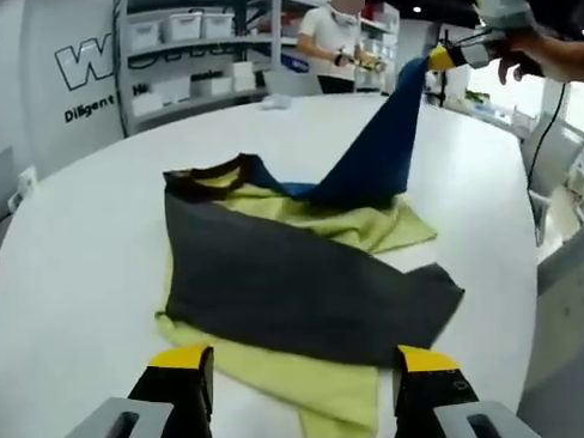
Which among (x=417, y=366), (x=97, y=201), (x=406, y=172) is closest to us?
(x=417, y=366)

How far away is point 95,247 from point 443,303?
427 mm

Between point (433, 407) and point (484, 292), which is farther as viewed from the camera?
point (484, 292)

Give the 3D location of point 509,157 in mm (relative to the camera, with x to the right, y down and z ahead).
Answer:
(789, -248, 662)

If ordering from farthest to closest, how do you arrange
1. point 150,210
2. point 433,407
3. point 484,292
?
1. point 150,210
2. point 484,292
3. point 433,407

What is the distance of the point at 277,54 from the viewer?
2.21m

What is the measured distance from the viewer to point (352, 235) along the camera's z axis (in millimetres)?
258

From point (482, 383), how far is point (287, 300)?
18.3 centimetres

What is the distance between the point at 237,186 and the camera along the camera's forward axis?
371mm

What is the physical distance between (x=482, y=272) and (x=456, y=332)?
103 mm

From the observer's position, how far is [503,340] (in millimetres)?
154

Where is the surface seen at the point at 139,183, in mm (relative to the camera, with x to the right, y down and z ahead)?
(-300, -73, 433)

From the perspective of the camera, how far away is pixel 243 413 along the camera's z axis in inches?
5.19

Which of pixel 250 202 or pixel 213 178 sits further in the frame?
pixel 213 178

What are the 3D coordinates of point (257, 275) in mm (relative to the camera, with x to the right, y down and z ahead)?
(-31, 50, 222)

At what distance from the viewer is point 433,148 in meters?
0.60

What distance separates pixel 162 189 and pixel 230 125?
0.45 m

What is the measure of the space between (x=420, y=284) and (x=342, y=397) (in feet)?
0.44

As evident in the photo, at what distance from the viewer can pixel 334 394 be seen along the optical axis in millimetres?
140

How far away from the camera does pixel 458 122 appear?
1.09 meters

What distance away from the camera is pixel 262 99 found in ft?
9.15

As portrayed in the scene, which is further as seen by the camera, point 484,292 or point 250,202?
point 250,202

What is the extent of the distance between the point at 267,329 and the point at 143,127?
2.55 meters
